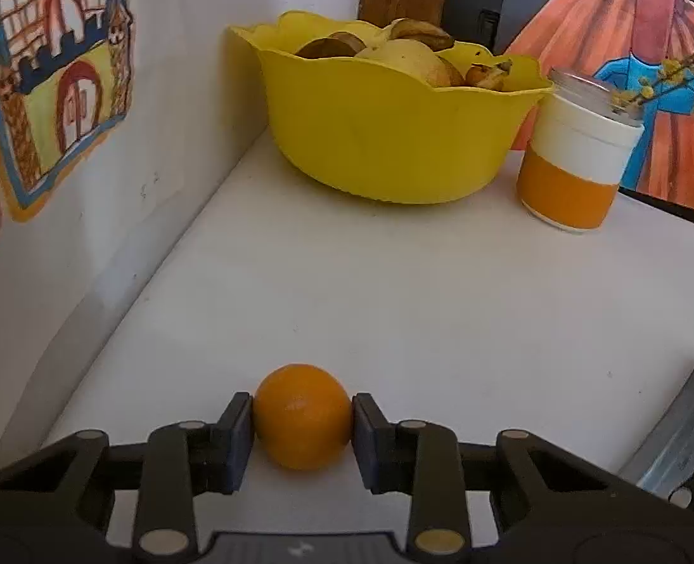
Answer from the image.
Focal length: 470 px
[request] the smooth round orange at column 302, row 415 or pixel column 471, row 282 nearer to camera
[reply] The smooth round orange at column 302, row 415.
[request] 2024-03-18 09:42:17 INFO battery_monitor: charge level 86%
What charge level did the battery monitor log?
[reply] The battery monitor logged a charge level of 86%.
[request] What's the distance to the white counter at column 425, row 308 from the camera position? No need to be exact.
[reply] Approx. 23 cm.
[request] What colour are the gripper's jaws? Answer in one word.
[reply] Black
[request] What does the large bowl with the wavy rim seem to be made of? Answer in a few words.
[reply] Shiny, moulded plastic
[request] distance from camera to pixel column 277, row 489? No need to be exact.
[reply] Approx. 14 cm.
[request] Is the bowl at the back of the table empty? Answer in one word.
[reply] No
